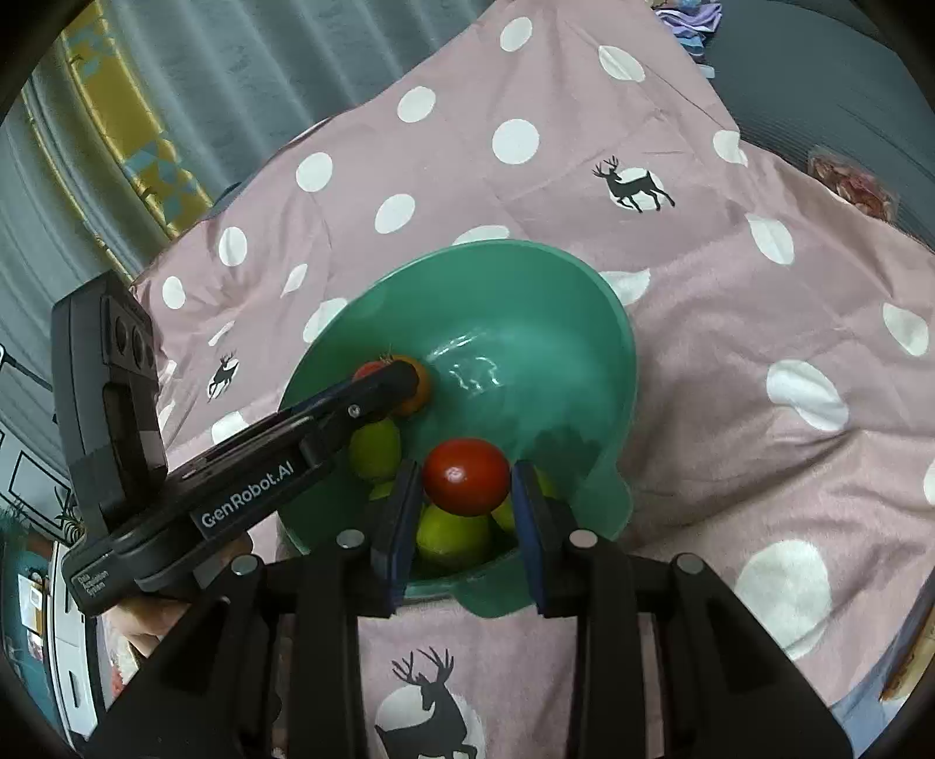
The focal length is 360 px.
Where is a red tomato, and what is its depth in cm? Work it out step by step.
Location: (466, 473)
Endpoints: (466, 438), (466, 516)
Size in the image = 516 - 438 = 78 px
Real size ~ 2.6 cm
Depth = focal length * real size / size in the image = 360 * 2.6 / 78 = 12.0 cm
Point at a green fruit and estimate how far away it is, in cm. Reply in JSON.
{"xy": [374, 452], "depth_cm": 21.0}
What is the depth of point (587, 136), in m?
0.348
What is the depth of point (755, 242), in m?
0.228
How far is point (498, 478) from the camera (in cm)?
11.3
